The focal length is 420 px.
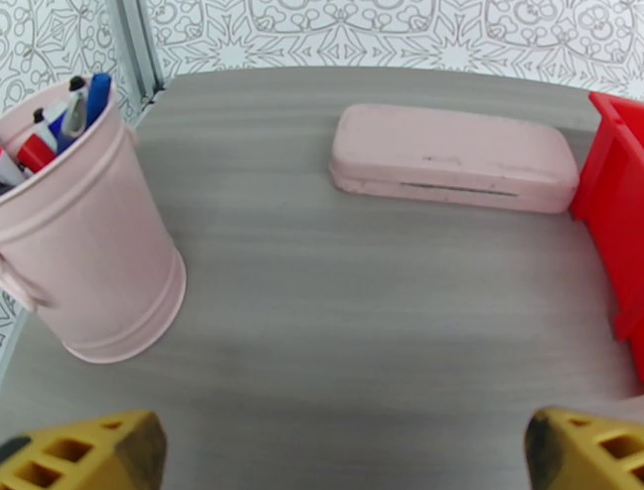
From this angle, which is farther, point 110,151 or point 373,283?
point 373,283

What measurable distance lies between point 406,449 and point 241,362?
87 mm

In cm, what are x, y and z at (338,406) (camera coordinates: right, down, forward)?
(0.7, 7.2, 17.6)

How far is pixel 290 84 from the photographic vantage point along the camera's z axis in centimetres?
37.0

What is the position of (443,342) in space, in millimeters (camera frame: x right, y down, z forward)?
(59, 47, 193)

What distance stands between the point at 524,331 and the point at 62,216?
0.216 m

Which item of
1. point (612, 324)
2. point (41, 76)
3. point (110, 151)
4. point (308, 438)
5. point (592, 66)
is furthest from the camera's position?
point (592, 66)

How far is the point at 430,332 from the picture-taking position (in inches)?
7.76

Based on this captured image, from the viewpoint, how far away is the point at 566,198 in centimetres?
22.8

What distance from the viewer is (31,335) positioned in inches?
7.97

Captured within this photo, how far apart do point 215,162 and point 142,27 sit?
0.235m

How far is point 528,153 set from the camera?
0.778 feet

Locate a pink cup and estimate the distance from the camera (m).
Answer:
[70, 240], 0.136 m

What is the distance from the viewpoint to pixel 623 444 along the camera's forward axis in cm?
6.5

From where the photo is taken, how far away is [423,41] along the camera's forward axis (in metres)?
0.384

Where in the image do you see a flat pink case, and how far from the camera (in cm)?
(456, 158), 23.6 cm

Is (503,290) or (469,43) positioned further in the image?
(469,43)

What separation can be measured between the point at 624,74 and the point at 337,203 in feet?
1.313

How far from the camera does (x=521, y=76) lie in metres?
0.392
